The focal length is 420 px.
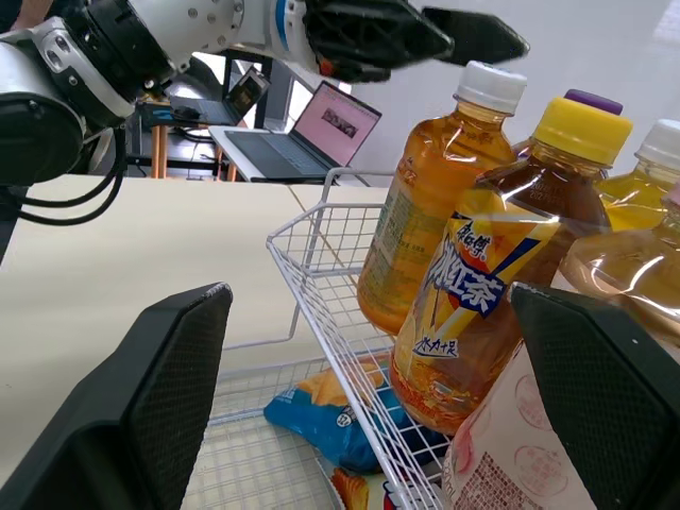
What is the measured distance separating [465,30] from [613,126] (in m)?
0.13

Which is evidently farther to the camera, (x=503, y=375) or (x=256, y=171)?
(x=256, y=171)

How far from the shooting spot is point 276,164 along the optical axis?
45.89 inches

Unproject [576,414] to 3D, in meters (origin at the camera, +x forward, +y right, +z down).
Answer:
(0.077, 0.044, 0.029)

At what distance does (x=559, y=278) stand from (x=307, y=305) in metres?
0.13

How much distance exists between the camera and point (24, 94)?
222mm

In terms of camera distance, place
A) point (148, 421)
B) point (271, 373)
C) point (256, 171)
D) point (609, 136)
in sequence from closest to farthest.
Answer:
point (148, 421) < point (609, 136) < point (271, 373) < point (256, 171)

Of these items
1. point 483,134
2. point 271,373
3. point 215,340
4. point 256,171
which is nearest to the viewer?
point 215,340

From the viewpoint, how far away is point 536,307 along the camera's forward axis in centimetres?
9.3

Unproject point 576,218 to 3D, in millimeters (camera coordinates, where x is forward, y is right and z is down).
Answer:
(156, 89, -16)

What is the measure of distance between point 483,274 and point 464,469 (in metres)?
0.08

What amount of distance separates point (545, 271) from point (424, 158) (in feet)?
0.28

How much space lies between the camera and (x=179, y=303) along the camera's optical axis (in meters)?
0.08

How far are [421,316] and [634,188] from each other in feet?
0.37

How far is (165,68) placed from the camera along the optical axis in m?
0.26

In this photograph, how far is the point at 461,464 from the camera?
171mm

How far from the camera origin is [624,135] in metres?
0.15

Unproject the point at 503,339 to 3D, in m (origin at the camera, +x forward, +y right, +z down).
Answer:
(0.180, 0.070, 0.034)

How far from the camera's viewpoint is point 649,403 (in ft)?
0.20

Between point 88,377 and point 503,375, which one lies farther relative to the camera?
point 503,375

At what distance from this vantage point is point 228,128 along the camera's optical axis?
133.9cm

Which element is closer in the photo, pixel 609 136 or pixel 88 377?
pixel 88 377

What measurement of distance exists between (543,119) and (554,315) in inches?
4.24
